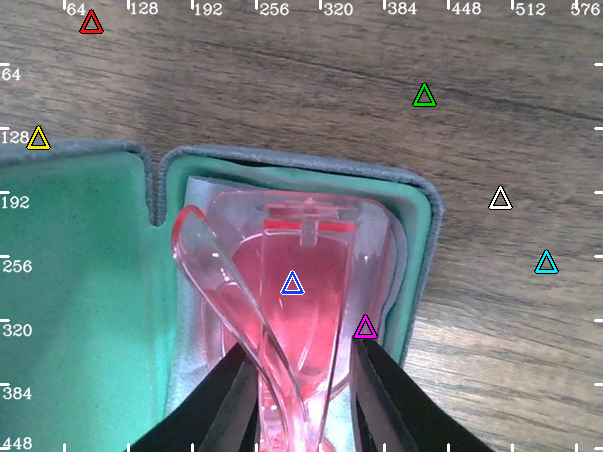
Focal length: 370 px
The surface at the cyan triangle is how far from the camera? About 9.4 centimeters.
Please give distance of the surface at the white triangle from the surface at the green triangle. About 3.2 centimeters apart.
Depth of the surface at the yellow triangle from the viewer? 11.0 centimeters, roughly.
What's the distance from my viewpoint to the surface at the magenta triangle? It's about 10.1 centimeters away.
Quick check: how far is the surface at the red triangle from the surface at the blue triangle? I get 8.8 centimeters.
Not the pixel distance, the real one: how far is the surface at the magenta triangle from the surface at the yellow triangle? Estimated: 11.2 centimeters.
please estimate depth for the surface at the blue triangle Depth: 9.9 centimeters.
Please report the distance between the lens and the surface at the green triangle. Estimated at 8.8 centimeters.
